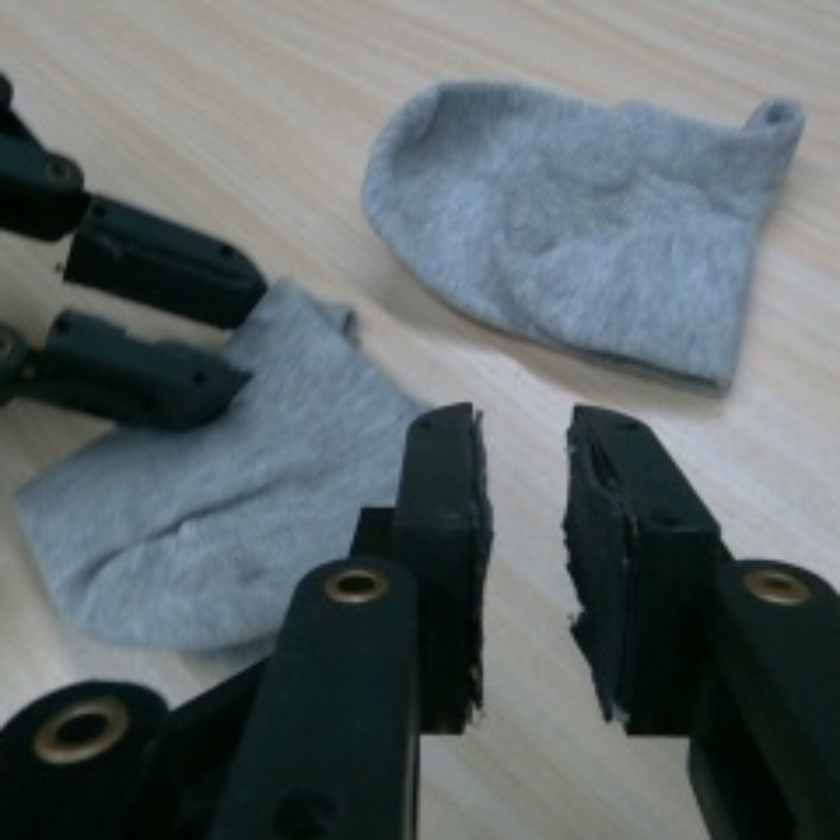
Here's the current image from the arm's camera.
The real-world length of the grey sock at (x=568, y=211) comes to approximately 9.2 centimeters.
